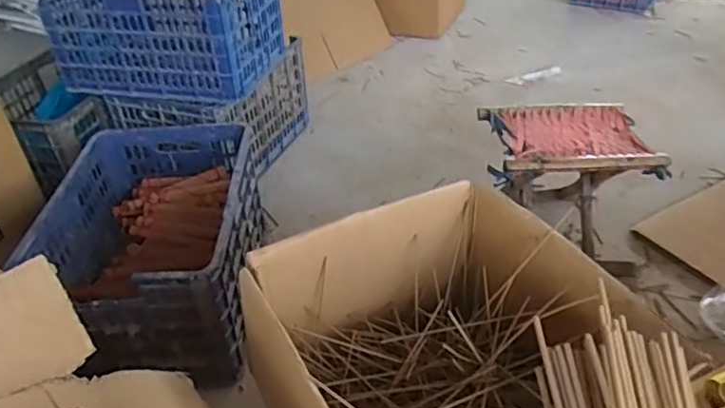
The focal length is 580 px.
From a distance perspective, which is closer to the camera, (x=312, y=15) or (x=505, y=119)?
(x=505, y=119)

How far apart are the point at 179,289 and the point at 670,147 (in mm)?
1338

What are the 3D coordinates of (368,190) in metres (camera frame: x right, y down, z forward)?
(0.014, -0.033, 1.467)

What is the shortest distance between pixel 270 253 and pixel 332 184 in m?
0.781

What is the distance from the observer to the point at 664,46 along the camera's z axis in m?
2.083

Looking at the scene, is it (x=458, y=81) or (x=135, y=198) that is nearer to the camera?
(x=135, y=198)

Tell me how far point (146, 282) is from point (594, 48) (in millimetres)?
1812

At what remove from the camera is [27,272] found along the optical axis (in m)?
0.565

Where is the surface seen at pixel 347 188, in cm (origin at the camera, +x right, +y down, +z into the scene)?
(-3.9, -3.9, 148.5)

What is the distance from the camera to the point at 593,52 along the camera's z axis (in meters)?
2.067

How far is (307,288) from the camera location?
0.802m

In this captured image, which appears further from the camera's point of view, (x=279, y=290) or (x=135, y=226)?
(x=135, y=226)

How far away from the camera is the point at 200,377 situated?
3.230 feet

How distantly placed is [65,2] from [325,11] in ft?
3.036

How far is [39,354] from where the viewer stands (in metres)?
0.597

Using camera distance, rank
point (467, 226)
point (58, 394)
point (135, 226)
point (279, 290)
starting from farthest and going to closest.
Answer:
point (135, 226)
point (467, 226)
point (279, 290)
point (58, 394)

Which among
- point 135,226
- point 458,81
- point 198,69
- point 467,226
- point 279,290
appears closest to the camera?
point 279,290

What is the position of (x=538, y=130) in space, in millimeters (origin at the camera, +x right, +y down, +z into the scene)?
(356, -148, 1181)

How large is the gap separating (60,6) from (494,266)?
43.34 inches

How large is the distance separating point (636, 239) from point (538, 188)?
252mm

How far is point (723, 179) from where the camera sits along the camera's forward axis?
4.710 feet

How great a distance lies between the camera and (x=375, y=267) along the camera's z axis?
84.5cm

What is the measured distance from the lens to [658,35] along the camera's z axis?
2163 millimetres
